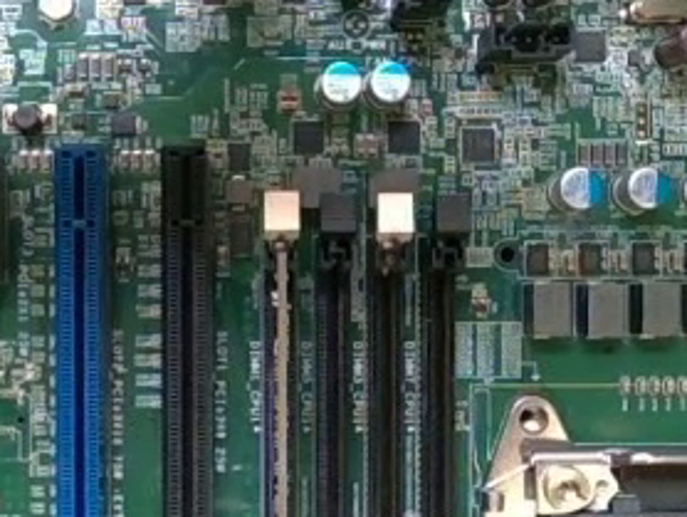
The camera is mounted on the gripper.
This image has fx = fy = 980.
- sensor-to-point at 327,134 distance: 0.196 m
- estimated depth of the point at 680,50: 0.194 m
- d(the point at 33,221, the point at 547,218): 0.102 m
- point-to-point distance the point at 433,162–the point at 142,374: 0.072 m
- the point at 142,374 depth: 0.191 m
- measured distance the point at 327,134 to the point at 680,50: 0.068 m
